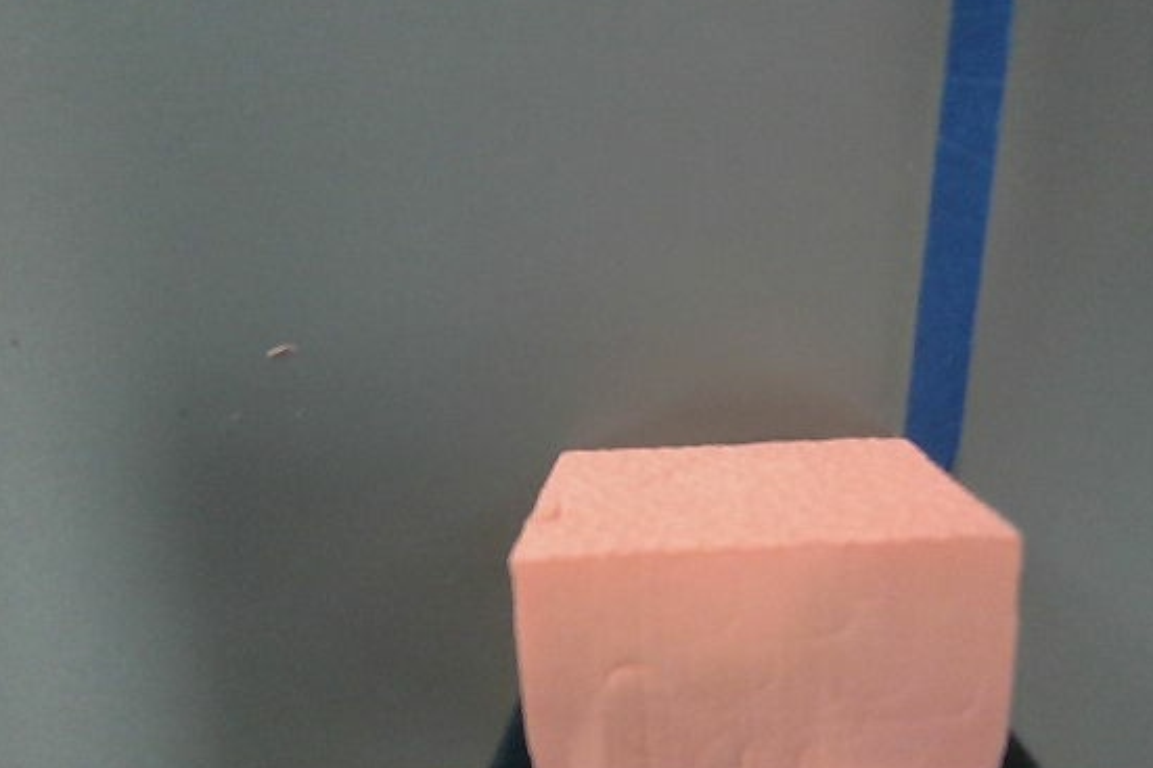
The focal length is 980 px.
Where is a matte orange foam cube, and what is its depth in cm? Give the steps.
Location: (766, 628)
Endpoints: (526, 716), (1007, 716)
Size in pixels = 1007 − 526 = 481 px
Real size ≈ 5.7 cm
Distance from the camera = focal length × real size ÷ size in pixels = 980 × 5.7 ÷ 481 = 11.6 cm
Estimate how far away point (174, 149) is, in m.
0.156
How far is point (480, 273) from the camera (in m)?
0.161
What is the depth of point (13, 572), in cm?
17.3
